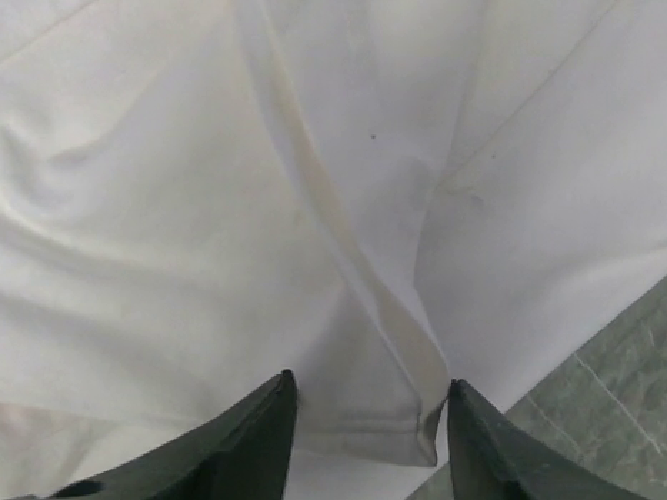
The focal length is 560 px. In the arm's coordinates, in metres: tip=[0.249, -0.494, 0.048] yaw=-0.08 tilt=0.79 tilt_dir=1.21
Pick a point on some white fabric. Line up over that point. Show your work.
White fabric: pixel (380, 187)
Going straight down, the gripper lands at: (364, 383)
Error right in the image ≈ 0.004 m
Error up in the image ≈ 0.053 m
Image right, in the arm's axes = (cos(yaw), sin(yaw)) = (cos(-0.08), sin(-0.08)) = (0.997, -0.080)
Image up, in the arm's axes = (-sin(yaw), cos(yaw)) = (0.080, 0.997)
Move = error right · image right + error up · image up = 0.004 · (0.997, -0.080) + 0.053 · (0.080, 0.997) = (0.008, 0.053) m
Goal = tip + move = (0.249, -0.494) + (0.008, 0.053) = (0.257, -0.441) m
Length of the move = √(0.008² + 0.053²) = 0.054 m
Lined up before the move (within 0.02 m)? 0.054 ≥ 0.02, so no
